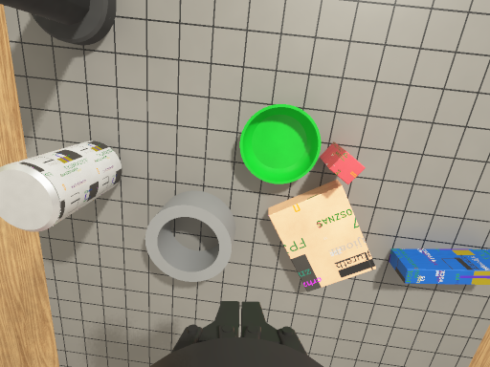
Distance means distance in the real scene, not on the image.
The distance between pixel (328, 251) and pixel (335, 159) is 13 centimetres.
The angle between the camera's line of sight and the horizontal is 71 deg.
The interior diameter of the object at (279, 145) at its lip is 8 centimetres.
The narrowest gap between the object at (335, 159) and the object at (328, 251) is 1 centimetre.
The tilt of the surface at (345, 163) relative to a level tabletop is 1 deg.
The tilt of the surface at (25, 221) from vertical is 90 deg.
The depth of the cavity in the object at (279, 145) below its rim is 2 centimetres.
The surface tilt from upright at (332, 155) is 0 deg.
